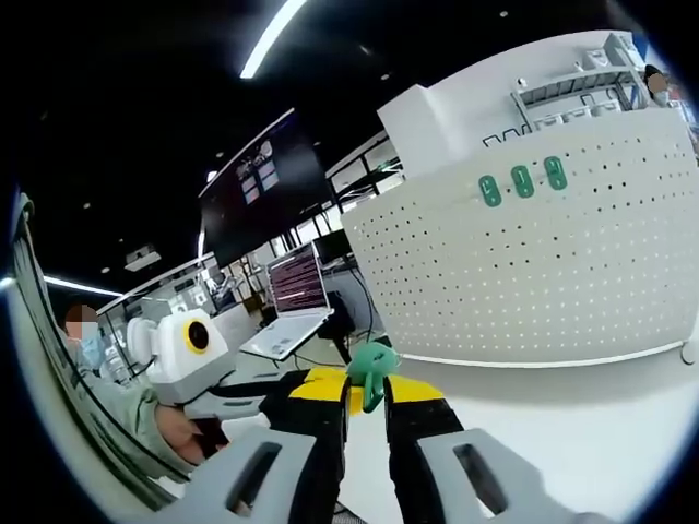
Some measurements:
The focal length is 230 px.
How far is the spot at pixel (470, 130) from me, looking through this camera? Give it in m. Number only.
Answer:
2.16
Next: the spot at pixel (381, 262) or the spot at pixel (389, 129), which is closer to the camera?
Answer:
spot at pixel (381, 262)
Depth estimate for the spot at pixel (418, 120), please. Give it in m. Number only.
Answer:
2.33
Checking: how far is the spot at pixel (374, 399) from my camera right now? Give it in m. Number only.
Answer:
0.11
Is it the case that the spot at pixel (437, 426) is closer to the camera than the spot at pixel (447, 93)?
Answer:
yes
